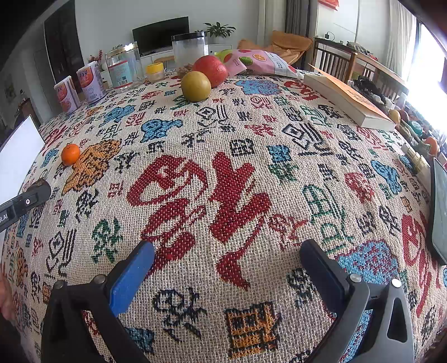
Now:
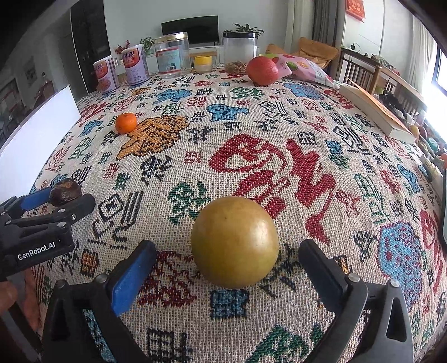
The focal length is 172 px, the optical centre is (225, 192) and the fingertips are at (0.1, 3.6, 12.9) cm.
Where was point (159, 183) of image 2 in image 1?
[86, 221]
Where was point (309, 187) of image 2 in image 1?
[230, 215]
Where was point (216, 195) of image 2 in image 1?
[127, 232]
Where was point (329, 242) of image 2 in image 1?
[248, 286]
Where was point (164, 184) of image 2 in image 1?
[90, 222]
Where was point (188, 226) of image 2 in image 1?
[105, 265]
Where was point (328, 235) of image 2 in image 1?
[248, 277]
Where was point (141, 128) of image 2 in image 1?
[83, 157]
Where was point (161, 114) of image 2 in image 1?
[101, 139]
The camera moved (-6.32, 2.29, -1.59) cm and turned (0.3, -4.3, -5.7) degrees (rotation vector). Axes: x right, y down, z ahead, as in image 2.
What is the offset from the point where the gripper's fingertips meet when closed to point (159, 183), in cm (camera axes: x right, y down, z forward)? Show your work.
In image 1: (86, 221)
Lens distortion: too large to triangulate
Estimated depth ≈ 14.6 cm
Right of the camera ≈ -6.0 cm
Down from the camera ≈ -0.8 cm
From the fingertips = (right, down, depth) - fingertips = (-6.0, -0.8, 14.6) - (0.1, 3.6, 12.9) = (-6.1, -4.4, 1.7) cm
Is that point where the fingertips would close? no
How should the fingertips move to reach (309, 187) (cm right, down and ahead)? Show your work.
In image 1: (230, 215)
Lens distortion: too large to triangulate
Estimated depth ≈ 14.0 cm
Right of the camera ≈ 7.4 cm
Down from the camera ≈ -0.4 cm
From the fingertips = (right, down, depth) - fingertips = (7.4, -0.4, 14.0) - (0.1, 3.6, 12.9) = (7.3, -4.0, 1.1) cm
Is that point where the fingertips would close? no
